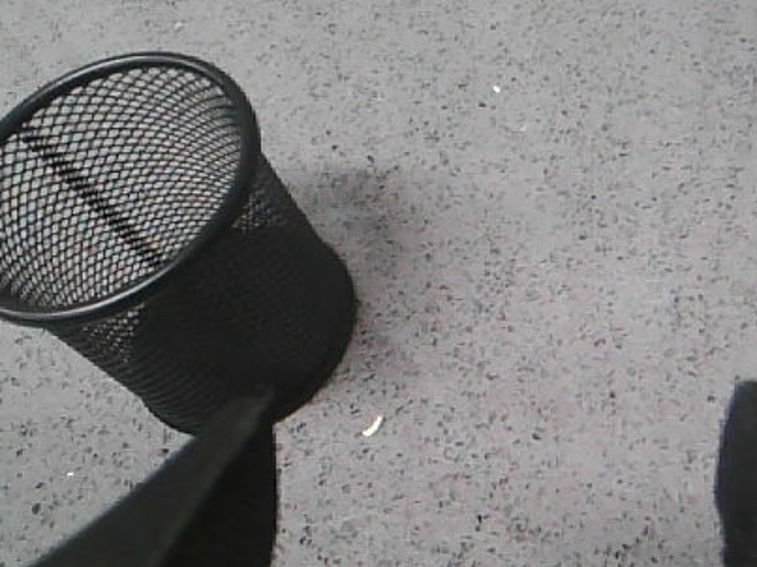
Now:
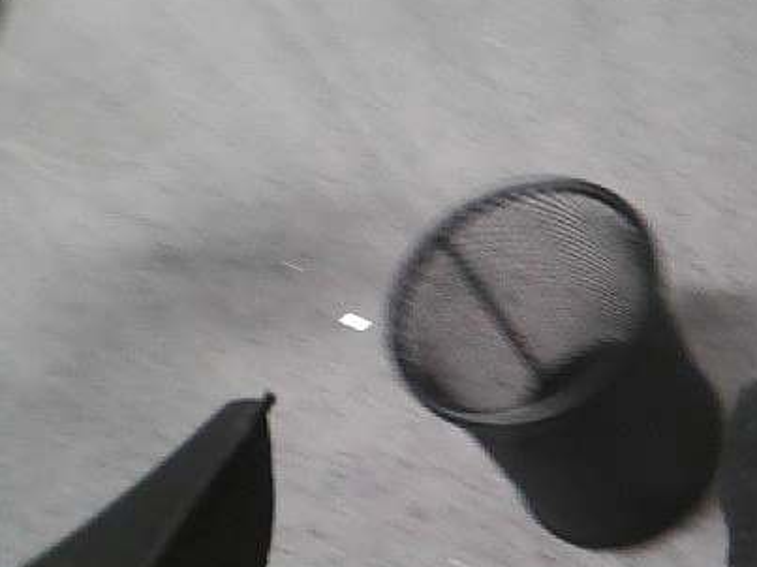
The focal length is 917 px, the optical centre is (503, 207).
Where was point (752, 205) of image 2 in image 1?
[392, 85]
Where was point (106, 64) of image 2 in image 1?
out of view
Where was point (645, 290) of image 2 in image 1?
[227, 154]
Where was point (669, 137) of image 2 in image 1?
[314, 19]
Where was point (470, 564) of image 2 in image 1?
[81, 472]
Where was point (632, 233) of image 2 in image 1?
[220, 98]
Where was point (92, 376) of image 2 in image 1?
out of view
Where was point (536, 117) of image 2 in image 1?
[175, 0]
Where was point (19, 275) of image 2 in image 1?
out of view
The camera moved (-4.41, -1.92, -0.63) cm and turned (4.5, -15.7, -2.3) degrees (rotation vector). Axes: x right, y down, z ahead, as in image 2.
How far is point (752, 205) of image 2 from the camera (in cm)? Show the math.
Same point in image 1: (392, 85)
Lens distortion: small
Without the rotation = (392, 85) rotated by (-4.5, 15.7, 2.3) degrees = (648, 158)
Disparity in x = 648 - 752 = -104 px
Pixels from centre = 648 - 503 = 145 px
Depth = (focal length × move right - pixels from centre × move ahead) / disparity = (917 × (-4.41) - 145 × (-0.63)) / (-104) = (-4043.97 - (-91.35)) / (-104) = -3952.62 / (-104) = 38.0 cm
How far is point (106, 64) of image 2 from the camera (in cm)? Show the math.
Same point in image 1: out of view, so can't triangulate
Estimated depth ≈ 70.6 cm
